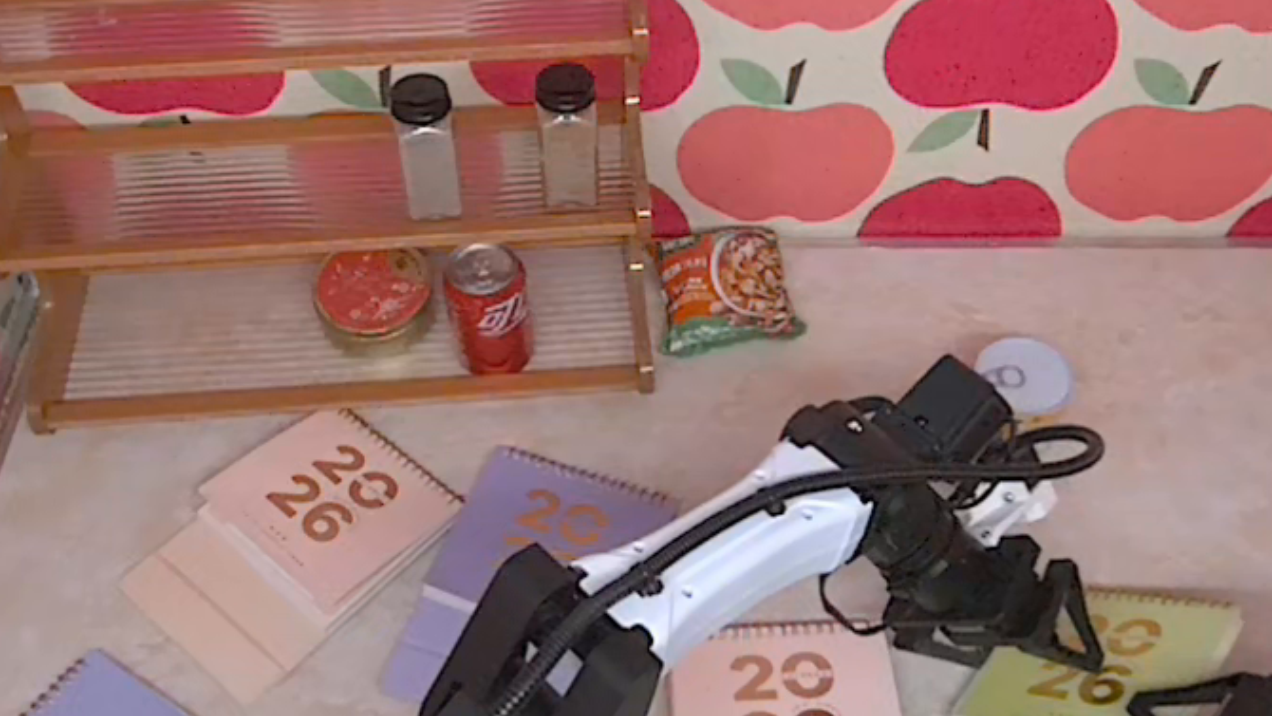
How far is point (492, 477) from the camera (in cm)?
107.0
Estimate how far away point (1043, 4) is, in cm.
109.5
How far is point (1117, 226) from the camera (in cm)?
124.6
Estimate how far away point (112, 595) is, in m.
1.004
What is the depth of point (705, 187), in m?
1.222
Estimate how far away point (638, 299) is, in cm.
117.1
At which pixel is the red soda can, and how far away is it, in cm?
(490, 297), 104.8 cm
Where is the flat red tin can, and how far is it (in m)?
(365, 301), 1.130 m
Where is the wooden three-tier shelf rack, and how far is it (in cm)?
(264, 190), 118.4 cm
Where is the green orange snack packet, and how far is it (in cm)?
(720, 285), 116.8 cm
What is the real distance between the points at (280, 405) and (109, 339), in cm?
17.2
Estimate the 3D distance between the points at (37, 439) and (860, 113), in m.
0.716
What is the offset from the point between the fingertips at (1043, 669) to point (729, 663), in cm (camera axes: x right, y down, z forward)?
-20.9, -0.1, 1.2
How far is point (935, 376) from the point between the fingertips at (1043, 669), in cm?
23.3
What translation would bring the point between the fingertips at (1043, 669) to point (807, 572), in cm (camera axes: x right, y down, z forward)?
-18.2, -9.1, -18.9
